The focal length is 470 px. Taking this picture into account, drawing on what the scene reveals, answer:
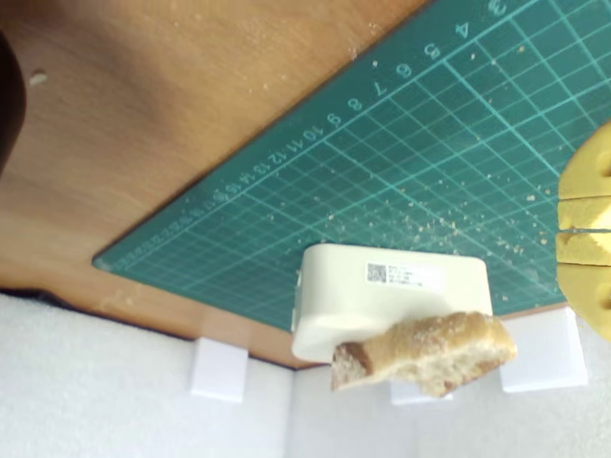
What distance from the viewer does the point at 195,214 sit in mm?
331

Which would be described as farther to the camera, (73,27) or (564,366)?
(564,366)

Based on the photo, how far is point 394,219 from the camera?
319mm

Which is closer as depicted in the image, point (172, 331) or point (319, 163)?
point (319, 163)

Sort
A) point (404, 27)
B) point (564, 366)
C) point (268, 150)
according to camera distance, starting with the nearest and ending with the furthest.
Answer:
point (404, 27) → point (268, 150) → point (564, 366)

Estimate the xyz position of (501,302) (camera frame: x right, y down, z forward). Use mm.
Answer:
(175, 66, 426)

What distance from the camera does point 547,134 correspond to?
239mm

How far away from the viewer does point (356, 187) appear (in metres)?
0.290

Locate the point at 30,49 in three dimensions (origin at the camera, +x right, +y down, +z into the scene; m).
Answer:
(-0.129, -0.084, 0.221)

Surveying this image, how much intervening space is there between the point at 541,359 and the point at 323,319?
235 millimetres

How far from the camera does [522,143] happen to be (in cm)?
24.6

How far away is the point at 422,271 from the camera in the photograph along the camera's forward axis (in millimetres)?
347

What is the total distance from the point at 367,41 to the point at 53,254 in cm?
34.0

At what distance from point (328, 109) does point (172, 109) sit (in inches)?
3.21

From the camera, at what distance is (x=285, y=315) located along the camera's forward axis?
0.490 m

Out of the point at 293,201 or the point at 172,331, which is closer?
the point at 293,201

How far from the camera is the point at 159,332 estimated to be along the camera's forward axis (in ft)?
1.884

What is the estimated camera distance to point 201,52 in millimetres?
215

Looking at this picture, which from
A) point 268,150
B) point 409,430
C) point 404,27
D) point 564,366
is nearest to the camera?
point 404,27

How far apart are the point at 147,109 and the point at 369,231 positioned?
0.550 ft

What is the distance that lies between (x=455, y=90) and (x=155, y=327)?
464 millimetres

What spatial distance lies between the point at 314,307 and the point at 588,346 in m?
0.261

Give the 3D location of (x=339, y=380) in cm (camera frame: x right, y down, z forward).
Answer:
(2.6, 11.5, 35.6)
